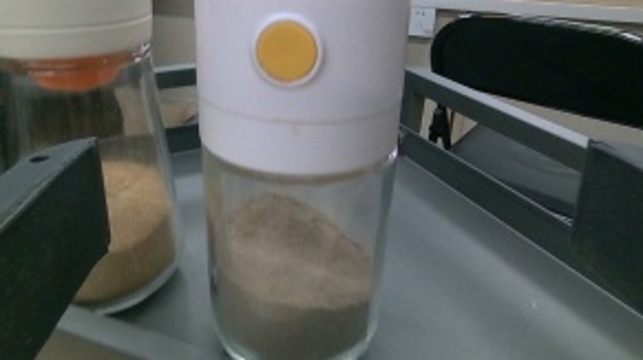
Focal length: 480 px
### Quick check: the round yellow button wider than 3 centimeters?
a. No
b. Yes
a

